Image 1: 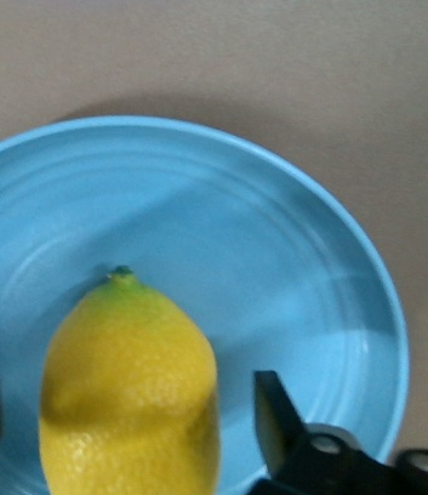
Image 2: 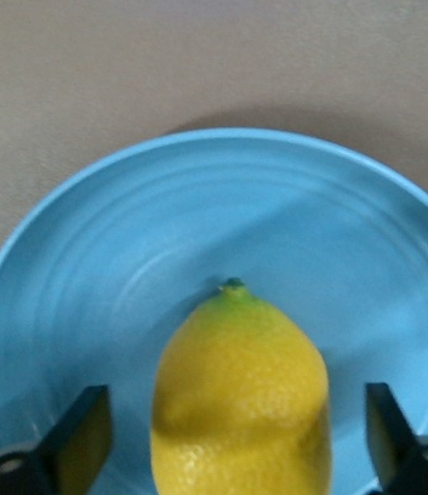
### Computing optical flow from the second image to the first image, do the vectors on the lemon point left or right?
left

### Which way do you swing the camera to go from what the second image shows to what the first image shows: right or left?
right

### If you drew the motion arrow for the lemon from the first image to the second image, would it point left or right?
right

